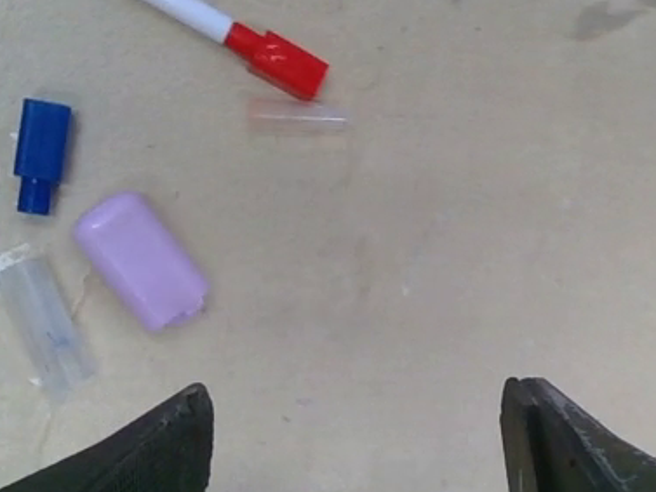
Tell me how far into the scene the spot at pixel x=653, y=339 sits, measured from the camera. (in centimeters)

30.3cm

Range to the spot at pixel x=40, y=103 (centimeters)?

22.6cm

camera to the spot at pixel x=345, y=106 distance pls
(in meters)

0.264m

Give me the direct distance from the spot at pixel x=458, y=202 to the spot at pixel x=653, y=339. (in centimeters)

10.8cm

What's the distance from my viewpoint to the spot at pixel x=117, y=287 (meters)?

0.228m

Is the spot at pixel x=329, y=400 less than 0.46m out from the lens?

yes

